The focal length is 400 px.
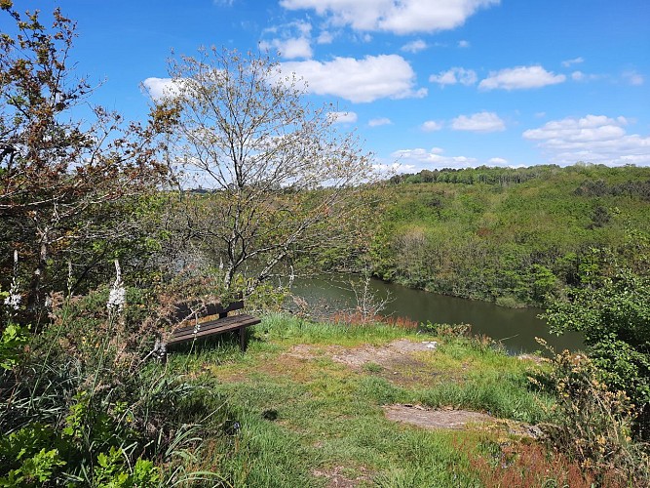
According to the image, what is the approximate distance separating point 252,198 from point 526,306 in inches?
1213

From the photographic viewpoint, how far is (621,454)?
2.77 metres

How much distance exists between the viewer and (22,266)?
5.11 metres

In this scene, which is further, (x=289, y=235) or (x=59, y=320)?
(x=289, y=235)

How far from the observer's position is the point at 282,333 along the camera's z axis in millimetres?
7004

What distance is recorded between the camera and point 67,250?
189 inches

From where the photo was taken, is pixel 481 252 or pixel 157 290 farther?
pixel 481 252

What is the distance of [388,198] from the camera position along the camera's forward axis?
9688 mm

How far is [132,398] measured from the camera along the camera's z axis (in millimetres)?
2561

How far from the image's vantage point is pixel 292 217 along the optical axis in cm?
902

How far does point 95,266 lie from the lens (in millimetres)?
6309

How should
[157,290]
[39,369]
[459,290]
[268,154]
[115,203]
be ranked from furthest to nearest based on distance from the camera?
1. [459,290]
2. [268,154]
3. [115,203]
4. [157,290]
5. [39,369]

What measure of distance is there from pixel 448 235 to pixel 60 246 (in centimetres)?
4295

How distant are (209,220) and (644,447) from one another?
7.89 meters

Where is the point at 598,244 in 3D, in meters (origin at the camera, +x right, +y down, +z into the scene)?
(23.43, 0.04, 34.25)

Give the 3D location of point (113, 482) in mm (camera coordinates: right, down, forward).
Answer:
(-852, 959, 1612)

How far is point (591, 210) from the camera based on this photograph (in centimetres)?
5119

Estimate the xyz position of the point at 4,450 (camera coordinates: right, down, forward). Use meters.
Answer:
(-1.21, 0.78, 1.51)

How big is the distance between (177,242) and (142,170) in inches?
131

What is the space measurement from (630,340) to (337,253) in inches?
242

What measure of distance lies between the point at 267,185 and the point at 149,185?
10.7 feet

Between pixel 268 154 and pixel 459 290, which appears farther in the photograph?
pixel 459 290

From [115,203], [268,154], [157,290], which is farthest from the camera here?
[268,154]
